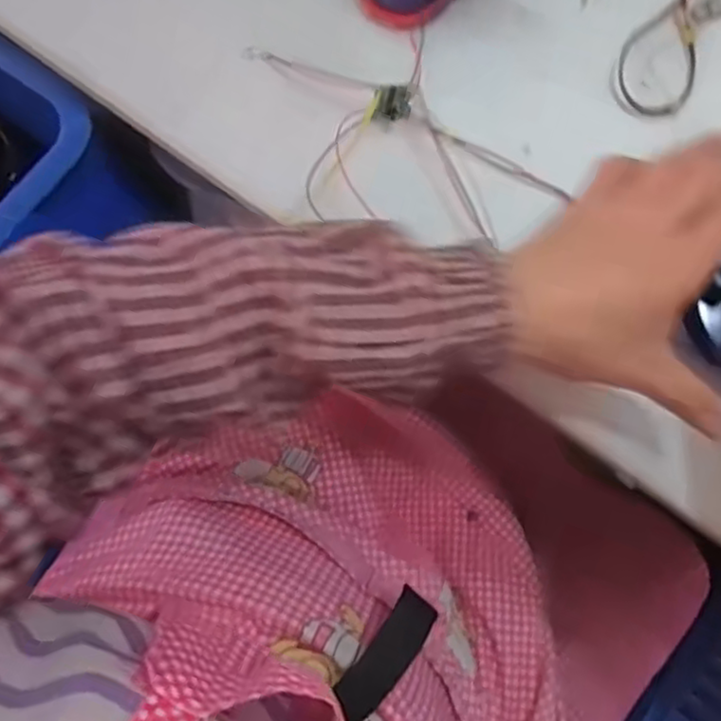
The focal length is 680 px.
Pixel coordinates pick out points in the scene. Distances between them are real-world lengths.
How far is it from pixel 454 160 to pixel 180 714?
0.927 feet

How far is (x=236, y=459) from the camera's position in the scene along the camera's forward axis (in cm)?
48.7

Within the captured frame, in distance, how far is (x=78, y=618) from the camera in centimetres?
27.9

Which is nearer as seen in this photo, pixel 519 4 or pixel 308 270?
pixel 308 270

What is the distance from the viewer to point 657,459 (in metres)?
0.35

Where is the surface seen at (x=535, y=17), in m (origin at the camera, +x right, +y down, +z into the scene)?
(0.105, -0.206, 0.389)

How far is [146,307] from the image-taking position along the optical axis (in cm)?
26.5

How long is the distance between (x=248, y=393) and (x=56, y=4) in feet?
0.97

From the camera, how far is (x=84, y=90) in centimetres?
40.6

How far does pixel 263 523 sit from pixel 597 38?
36.0 cm

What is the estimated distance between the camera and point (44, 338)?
0.25m

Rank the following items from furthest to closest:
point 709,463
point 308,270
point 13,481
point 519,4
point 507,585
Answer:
point 507,585, point 519,4, point 709,463, point 308,270, point 13,481

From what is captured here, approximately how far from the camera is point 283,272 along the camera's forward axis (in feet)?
0.90

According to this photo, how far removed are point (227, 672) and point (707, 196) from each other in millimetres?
288

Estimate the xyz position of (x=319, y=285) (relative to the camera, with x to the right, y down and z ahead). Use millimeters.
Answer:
(-17, -31, 275)

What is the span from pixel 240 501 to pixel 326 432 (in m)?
0.09

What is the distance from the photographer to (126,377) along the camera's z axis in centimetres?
25.9

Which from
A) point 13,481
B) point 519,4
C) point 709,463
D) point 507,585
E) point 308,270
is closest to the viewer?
point 13,481

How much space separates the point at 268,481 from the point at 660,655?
0.34m

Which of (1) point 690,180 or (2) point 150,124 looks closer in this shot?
(1) point 690,180

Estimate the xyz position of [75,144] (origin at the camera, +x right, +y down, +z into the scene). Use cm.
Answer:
(-17.5, -13.3, 41.6)

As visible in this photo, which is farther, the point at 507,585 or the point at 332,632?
the point at 507,585

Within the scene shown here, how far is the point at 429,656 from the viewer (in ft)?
1.37
